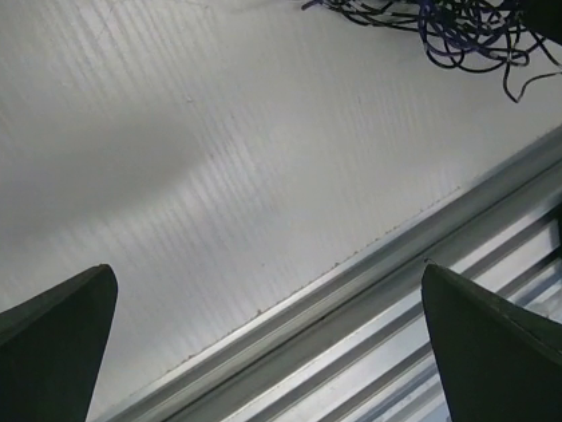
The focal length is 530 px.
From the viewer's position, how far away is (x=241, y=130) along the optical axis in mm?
213

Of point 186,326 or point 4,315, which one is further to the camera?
point 186,326

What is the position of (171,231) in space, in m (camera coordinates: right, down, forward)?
(-0.046, 0.009, 0.212)

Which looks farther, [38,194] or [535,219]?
[535,219]

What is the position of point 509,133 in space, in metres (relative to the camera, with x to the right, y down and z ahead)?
(0.122, -0.042, 0.286)

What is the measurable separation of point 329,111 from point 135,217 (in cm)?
9.4

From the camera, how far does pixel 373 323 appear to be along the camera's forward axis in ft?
0.92

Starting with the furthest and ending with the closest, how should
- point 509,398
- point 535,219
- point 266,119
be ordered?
point 535,219, point 266,119, point 509,398

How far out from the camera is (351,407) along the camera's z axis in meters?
0.29

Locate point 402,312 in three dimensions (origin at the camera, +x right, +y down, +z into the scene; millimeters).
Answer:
(65, 57, 289)

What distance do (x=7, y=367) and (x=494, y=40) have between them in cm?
24.4

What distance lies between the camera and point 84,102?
0.18 m

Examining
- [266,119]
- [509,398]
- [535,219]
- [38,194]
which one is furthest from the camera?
[535,219]

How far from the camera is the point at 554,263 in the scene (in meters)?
0.34

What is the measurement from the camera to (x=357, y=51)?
0.744ft

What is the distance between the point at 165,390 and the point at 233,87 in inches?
5.45

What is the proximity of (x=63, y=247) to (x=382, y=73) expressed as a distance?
0.505ft

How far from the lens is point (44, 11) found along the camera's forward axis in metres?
0.17

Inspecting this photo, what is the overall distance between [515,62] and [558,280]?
15.3cm

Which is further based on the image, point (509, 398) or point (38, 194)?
point (38, 194)

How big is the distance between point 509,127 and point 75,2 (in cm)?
22.3

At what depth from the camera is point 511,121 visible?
0.28 meters

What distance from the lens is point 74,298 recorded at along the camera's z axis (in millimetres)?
118
